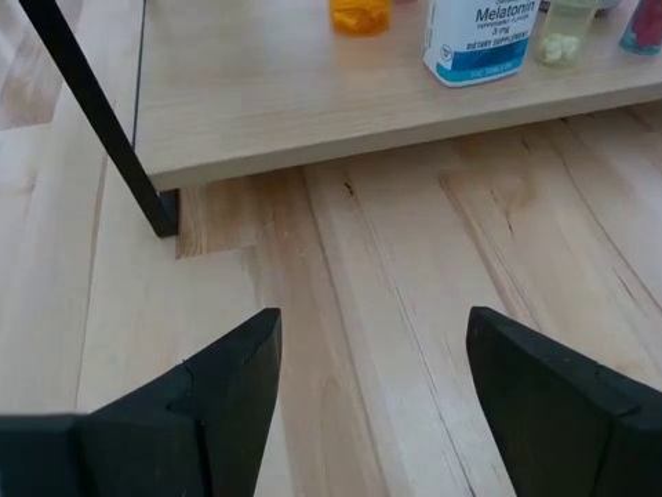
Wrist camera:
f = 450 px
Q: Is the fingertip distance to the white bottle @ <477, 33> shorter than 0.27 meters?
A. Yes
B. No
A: A. Yes
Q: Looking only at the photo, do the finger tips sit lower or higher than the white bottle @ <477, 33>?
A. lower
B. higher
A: A. lower
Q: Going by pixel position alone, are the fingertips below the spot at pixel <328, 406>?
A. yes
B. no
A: B. no
